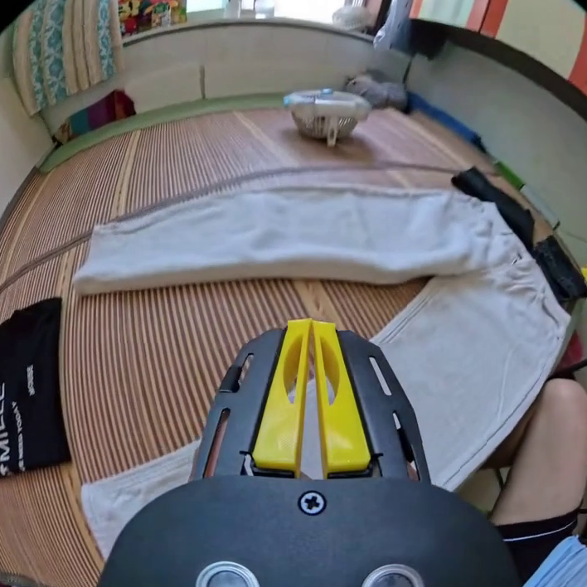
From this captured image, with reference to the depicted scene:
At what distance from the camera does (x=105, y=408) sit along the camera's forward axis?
26.4cm

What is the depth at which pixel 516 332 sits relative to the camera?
399mm

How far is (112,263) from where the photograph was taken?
1.330 feet

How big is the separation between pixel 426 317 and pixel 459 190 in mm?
683

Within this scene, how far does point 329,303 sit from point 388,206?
36.7cm

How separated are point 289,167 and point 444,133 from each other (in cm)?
143.5

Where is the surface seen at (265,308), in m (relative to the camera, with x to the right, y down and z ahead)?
(-0.045, 0.024, 0.376)

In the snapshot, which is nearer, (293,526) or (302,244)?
(293,526)

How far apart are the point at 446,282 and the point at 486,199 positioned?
0.570 metres

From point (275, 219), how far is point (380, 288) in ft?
0.851

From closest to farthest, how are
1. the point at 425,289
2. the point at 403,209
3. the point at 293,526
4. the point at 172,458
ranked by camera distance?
the point at 293,526 < the point at 172,458 < the point at 425,289 < the point at 403,209

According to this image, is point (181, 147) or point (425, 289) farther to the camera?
point (181, 147)

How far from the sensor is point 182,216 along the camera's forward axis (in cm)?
49.1

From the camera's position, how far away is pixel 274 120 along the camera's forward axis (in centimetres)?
91.2

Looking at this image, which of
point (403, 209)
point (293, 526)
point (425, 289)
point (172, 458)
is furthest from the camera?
point (403, 209)

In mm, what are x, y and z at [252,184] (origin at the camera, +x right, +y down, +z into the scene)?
(-106, -281, 570)

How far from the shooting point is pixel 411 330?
0.380 meters

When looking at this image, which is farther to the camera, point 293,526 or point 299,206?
point 299,206

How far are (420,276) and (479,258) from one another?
22.2 cm

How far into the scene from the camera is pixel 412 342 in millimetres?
366

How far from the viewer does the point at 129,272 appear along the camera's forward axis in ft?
1.303

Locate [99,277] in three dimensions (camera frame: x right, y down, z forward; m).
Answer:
(-0.399, -0.046, 0.389)

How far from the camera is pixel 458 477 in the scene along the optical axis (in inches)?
9.73
